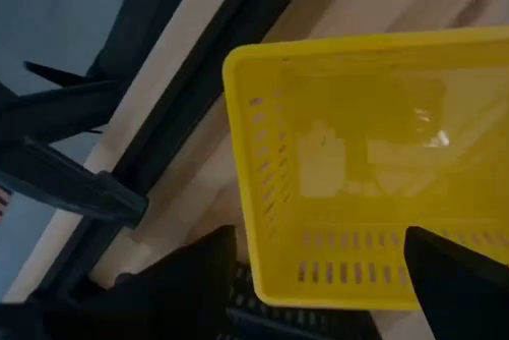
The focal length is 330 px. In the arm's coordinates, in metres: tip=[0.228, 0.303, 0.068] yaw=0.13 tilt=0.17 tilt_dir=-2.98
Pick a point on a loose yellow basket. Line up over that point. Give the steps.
Loose yellow basket: at (427, 153)
Going straight down, the gripper lands at: (340, 173)
Gap right in the picture ≈ 0.044 m
Gap up in the picture ≈ 0.012 m
Picture right, in the arm's axes = (cos(yaw), sin(yaw)) = (cos(0.13), sin(0.13)) = (0.992, 0.130)
Picture up, in the arm's axes = (-sin(yaw), cos(yaw)) = (-0.130, 0.992)
Move = gap right × picture right + gap up × picture up = 0.044 × (0.992, 0.130) + 0.012 × (-0.130, 0.992) = (0.042, 0.018) m
Goal = tip + move = (0.228, 0.303) + (0.042, 0.018) = (0.270, 0.321) m
Distance to move = √(0.042² + 0.018²) = 0.046 m
Lined up already (within 0.02 m)? 0.046 ≥ 0.02, so no
